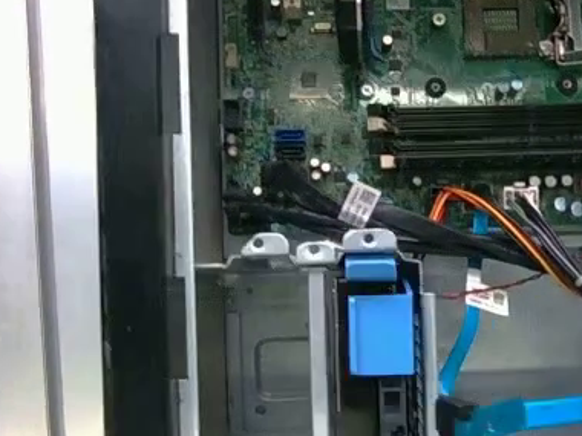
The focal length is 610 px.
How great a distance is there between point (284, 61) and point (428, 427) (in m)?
0.229

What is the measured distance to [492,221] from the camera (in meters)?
0.297

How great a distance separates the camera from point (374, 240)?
0.200 metres

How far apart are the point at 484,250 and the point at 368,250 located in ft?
0.341

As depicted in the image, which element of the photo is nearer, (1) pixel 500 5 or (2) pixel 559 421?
(2) pixel 559 421

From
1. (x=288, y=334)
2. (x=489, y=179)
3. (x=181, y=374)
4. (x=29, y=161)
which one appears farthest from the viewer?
(x=29, y=161)

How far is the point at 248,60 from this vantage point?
0.359m

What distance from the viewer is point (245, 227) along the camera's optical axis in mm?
346

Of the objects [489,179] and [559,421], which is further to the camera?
[489,179]

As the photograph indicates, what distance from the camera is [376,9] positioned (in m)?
0.355

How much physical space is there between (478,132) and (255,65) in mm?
132

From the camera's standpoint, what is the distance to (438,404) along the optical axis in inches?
6.48

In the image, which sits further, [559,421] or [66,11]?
[66,11]

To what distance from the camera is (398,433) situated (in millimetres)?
198

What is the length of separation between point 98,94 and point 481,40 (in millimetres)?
233

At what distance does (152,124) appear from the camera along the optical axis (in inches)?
7.64

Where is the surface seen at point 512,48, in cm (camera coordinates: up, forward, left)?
(9.7, 34.3, -12.7)

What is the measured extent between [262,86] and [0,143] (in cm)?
16.4

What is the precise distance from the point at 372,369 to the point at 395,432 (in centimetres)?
2.4

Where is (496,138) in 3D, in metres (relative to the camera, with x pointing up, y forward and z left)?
(0.044, 0.330, -0.114)

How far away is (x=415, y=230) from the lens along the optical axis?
0.275m

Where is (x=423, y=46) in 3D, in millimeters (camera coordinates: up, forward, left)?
(98, 350, -76)

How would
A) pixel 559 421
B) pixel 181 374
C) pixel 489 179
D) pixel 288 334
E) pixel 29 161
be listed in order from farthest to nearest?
1. pixel 29 161
2. pixel 288 334
3. pixel 489 179
4. pixel 181 374
5. pixel 559 421
